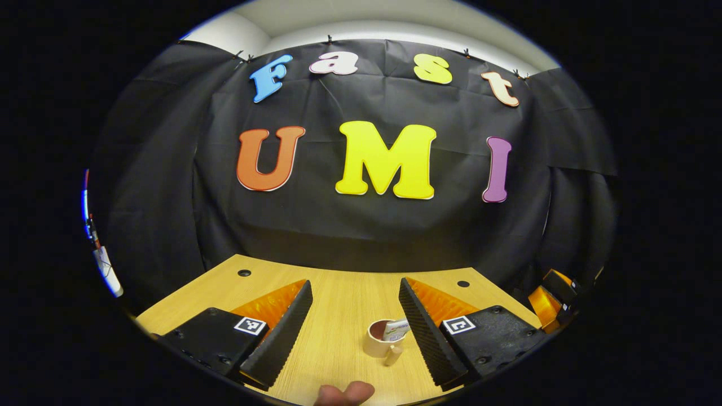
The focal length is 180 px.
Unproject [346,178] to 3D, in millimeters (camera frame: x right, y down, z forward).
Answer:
(-46, -113, 627)

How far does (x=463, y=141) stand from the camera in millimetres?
586

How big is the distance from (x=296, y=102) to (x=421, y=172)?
0.626 meters

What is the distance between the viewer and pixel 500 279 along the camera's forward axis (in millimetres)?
619

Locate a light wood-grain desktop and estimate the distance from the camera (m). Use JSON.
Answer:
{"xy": [338, 292], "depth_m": 0.502}

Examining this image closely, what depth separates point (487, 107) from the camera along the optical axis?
0.576 meters

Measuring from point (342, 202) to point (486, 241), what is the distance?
2.111 feet

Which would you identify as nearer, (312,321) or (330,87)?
(312,321)

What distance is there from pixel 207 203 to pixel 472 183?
1116 mm

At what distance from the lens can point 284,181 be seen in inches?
25.07

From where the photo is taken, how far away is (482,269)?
650mm

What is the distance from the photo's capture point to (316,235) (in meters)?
0.638

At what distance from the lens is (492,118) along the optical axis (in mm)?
577

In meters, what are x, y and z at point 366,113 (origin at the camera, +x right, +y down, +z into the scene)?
(0.028, -0.411, 0.613)

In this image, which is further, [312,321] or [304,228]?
[304,228]

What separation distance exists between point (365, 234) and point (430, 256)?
278mm

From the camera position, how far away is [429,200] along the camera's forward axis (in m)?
0.608

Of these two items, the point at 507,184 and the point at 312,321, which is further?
the point at 507,184

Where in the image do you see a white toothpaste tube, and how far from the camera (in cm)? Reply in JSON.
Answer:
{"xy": [396, 329], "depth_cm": 22.4}
